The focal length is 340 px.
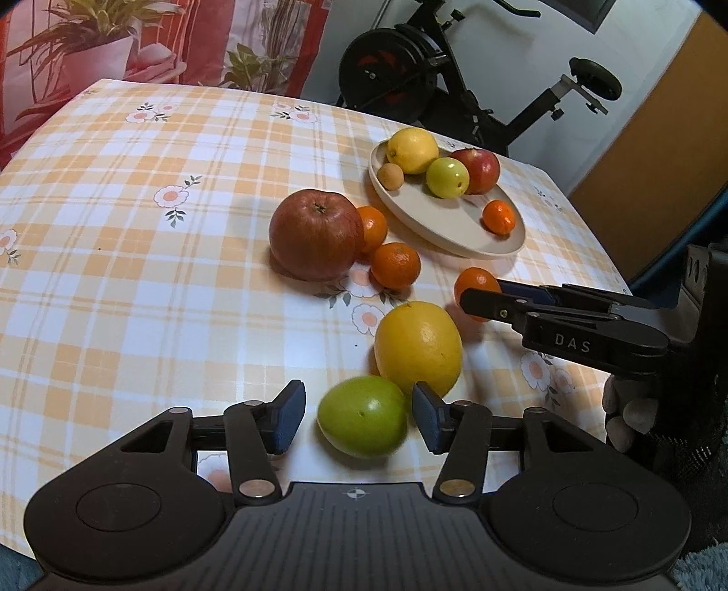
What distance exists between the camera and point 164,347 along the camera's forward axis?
0.18 metres

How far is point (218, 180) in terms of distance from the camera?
274mm

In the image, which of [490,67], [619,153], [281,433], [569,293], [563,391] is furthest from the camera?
[490,67]

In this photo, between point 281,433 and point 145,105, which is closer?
point 281,433

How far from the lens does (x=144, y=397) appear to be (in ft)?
0.53

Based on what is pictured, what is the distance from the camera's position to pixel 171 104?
331 millimetres

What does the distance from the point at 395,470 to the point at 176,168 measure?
0.31 m

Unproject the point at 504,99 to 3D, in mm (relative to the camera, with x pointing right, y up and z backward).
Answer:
(642, 906, -1172)

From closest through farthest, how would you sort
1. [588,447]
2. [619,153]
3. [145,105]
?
[588,447]
[145,105]
[619,153]

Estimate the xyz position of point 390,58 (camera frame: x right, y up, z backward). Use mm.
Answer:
(136, 1008, -1096)

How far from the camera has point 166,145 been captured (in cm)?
28.2

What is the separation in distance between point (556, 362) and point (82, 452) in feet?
1.24

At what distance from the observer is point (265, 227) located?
10.27 inches

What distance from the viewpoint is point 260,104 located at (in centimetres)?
38.5

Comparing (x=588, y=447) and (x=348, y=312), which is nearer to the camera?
(x=588, y=447)

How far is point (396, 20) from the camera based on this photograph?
1.18m

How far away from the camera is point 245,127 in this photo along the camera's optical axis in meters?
0.34

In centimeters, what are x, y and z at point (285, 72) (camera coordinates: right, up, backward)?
(-20.6, 68.2, -79.4)

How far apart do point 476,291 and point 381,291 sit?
74 millimetres

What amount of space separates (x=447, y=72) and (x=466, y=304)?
1235 mm

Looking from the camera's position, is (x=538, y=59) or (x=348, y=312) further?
(x=538, y=59)
